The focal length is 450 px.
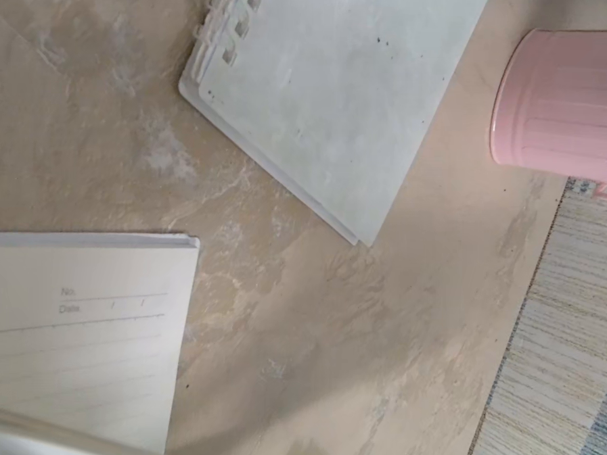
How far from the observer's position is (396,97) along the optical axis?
244 millimetres

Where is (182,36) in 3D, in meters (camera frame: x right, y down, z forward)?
(-0.040, -0.058, 0.148)

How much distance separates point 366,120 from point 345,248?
6.5 cm

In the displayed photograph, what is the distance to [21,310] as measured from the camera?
126 millimetres

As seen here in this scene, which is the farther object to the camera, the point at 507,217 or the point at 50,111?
the point at 507,217

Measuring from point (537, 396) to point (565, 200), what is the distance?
24.5cm

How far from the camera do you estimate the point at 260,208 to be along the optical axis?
0.197 m

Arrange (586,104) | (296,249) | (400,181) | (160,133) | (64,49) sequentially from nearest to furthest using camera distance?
(64,49) → (160,133) → (296,249) → (400,181) → (586,104)

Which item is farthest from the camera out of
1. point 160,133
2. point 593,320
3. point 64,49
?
point 593,320

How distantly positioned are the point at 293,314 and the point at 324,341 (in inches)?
1.63

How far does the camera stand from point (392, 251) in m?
0.301

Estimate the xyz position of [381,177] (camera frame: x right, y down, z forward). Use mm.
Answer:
(38, -24, 256)

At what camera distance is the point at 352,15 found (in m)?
0.201

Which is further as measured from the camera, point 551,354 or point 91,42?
point 551,354

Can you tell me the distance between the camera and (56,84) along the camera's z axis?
0.120 meters

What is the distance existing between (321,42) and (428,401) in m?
0.352

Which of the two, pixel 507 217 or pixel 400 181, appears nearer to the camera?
pixel 400 181

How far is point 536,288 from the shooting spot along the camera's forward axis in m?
0.652

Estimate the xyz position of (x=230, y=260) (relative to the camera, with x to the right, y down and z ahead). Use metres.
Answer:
(-0.032, 0.014, 0.191)

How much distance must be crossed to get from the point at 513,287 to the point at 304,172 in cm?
41.5

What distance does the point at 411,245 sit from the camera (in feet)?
1.048

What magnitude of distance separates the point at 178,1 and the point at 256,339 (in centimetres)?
13.9

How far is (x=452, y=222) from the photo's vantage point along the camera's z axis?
35.9cm
